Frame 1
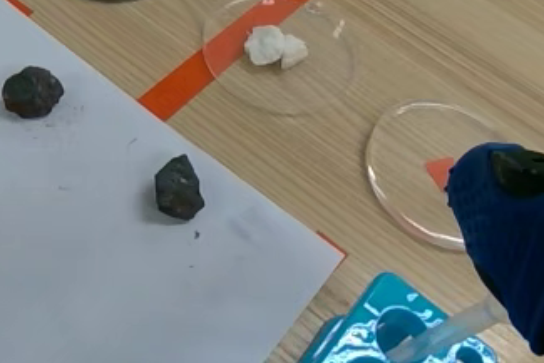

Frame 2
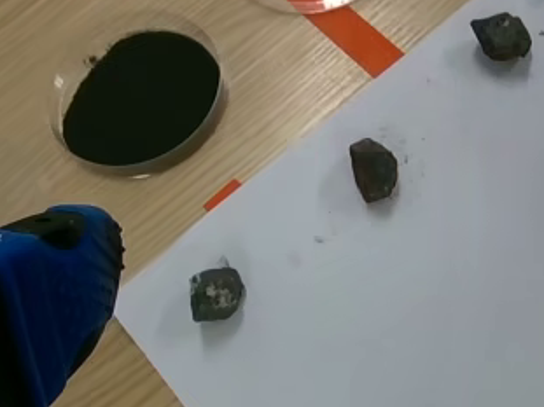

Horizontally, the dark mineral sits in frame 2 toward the right.
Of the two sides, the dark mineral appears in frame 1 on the left.
